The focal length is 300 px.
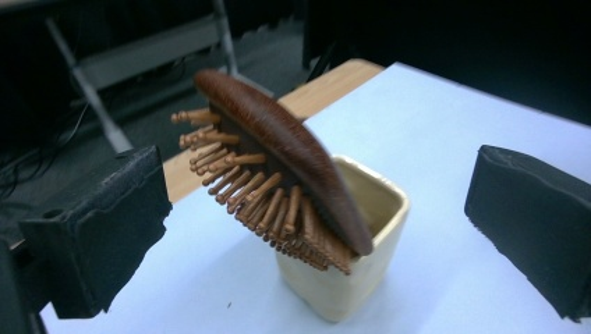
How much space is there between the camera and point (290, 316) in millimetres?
267

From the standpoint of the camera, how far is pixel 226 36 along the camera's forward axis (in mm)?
1639

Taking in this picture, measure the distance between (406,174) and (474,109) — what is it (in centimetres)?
19.3

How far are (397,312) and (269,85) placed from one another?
1654 millimetres

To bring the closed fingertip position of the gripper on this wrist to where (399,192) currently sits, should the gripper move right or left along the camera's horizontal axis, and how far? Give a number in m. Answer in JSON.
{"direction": "right", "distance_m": 0.070}

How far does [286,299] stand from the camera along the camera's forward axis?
27.8 cm

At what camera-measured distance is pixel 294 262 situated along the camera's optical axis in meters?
0.226

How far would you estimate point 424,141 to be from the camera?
42.3cm

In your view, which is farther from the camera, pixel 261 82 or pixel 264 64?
pixel 264 64

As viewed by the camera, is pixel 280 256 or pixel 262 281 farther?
pixel 262 281

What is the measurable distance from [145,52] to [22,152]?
0.750m

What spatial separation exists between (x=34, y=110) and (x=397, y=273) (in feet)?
5.415

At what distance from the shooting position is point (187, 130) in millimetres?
1553

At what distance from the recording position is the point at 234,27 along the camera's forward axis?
2135 mm

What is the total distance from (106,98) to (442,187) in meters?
1.947

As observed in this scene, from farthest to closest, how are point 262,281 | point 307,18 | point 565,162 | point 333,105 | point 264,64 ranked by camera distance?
point 264,64 > point 307,18 > point 333,105 > point 565,162 > point 262,281

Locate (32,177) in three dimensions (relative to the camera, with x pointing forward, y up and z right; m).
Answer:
(1.353, -0.046, -1.185)

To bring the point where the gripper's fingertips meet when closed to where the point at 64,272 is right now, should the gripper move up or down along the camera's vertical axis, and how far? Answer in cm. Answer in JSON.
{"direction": "down", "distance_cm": 2.5}

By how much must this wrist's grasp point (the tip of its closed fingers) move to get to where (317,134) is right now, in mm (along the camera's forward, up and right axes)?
(337, 44, 27)

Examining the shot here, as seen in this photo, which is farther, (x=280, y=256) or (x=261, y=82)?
(x=261, y=82)

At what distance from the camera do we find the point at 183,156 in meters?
0.450

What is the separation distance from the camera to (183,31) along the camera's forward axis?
1.521 meters

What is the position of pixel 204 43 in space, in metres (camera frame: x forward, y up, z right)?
(1.641, 0.673, -0.497)

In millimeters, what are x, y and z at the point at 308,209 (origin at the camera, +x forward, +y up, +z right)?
(119, -17, 5)

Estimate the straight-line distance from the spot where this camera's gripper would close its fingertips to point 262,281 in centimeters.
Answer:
21.9

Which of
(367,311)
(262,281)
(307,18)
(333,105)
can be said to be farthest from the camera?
(307,18)

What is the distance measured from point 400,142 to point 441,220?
0.132 m
